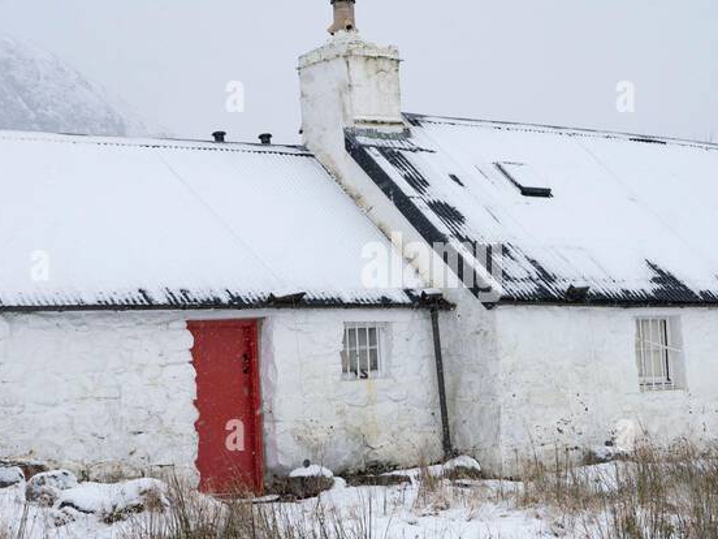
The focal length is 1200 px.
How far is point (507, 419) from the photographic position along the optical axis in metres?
14.4

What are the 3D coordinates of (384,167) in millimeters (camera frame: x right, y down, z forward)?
(367, -1429, 16897)

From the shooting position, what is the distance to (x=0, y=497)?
1008 centimetres

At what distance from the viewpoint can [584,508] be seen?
971 cm

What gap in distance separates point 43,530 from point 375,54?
36.0ft

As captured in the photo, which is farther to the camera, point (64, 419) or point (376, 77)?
point (376, 77)

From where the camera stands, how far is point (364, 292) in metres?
15.1

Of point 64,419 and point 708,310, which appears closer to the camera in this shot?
point 64,419

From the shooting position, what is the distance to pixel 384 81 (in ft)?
59.6

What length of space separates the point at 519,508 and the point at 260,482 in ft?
15.5

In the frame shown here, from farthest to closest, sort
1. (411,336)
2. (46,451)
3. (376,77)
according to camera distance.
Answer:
1. (376,77)
2. (411,336)
3. (46,451)

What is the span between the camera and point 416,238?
16068 mm

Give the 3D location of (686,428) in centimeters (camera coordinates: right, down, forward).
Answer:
(439, 213, 1574)

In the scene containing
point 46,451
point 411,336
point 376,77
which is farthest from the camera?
point 376,77

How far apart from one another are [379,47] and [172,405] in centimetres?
687

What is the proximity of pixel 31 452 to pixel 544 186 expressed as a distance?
28.6 feet

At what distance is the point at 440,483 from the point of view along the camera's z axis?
40.9 feet

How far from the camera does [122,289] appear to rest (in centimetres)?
1361

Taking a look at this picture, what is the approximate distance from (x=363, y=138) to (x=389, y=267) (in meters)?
2.76

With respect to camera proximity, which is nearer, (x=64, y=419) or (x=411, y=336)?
(x=64, y=419)

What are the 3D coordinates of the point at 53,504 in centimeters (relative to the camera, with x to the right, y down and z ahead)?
(-256, 198, 1014)

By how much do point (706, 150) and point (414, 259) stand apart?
27.3ft

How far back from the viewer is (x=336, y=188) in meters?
17.6
